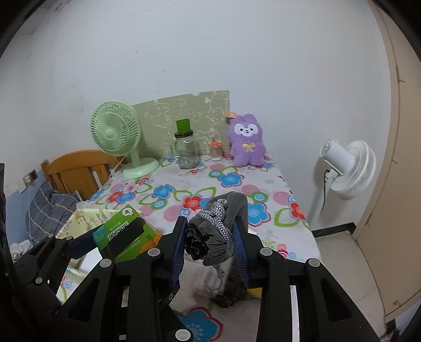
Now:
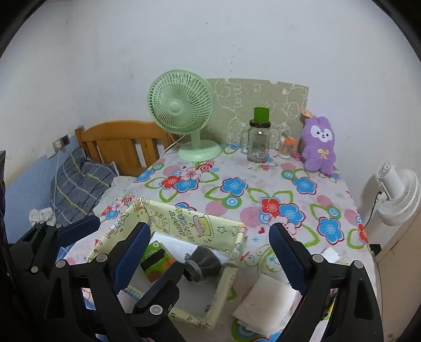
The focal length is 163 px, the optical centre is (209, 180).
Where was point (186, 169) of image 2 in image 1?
[128, 184]
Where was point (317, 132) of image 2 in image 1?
[241, 129]
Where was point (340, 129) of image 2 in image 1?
[269, 121]
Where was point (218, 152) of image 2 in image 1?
[156, 166]
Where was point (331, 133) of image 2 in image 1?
[257, 127]
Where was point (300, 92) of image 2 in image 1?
[222, 96]
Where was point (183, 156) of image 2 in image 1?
[126, 174]
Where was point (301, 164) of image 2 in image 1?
[231, 162]
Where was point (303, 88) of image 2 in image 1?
[224, 92]
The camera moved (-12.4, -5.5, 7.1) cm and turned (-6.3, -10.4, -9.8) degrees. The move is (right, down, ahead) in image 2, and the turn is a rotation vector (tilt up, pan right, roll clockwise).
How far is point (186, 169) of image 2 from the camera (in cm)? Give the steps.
Match in image 1: (128, 184)
Lens distortion: too large to triangulate
Estimated depth ~ 55.0 cm
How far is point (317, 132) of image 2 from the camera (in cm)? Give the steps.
Match in image 1: (241, 129)
Lens distortion: too large to triangulate
Estimated depth ~ 46.3 cm
